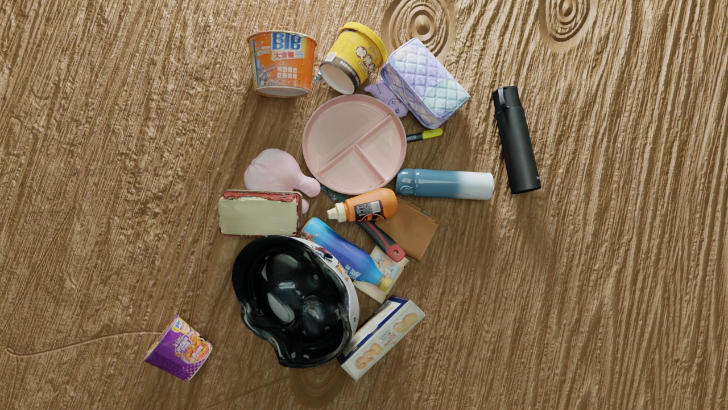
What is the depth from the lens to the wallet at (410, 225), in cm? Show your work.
Opposite edges: (378, 220), (420, 259)
Actual size parallel to the image plane ≈ 12.8 cm
Apparent size = √((420 − 378)² + (259 − 220)²) = 57 px
Focal length ≈ 520 px
Distance = focal length × actual size ÷ apparent size = 520 × 12.8 ÷ 57 = 116.8 cm
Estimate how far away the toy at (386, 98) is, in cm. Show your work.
Opposite edges: (369, 85), (407, 114)
Actual size parallel to the image plane ≈ 11.0 cm
Apparent size = √((407 − 369)² + (114 − 85)²) = 48 px
Distance = focal length × actual size ÷ apparent size = 520 × 11.0 ÷ 48 = 119.2 cm
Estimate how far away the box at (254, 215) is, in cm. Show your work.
Opposite edges: (217, 211), (301, 215)
Actual size parallel to the image plane ≈ 17.4 cm
Apparent size = √((301 − 217)² + (215 − 211)²) = 84 px
Distance = focal length × actual size ÷ apparent size = 520 × 17.4 ÷ 84 = 107.7 cm
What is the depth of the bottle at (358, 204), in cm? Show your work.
Opposite edges: (326, 212), (397, 204)
Actual size parallel to the image plane ≈ 15.2 cm
Apparent size = √((397 − 326)² + (212 − 204)²) = 71 px
Distance = focal length × actual size ÷ apparent size = 520 × 15.2 ÷ 71 = 111.3 cm
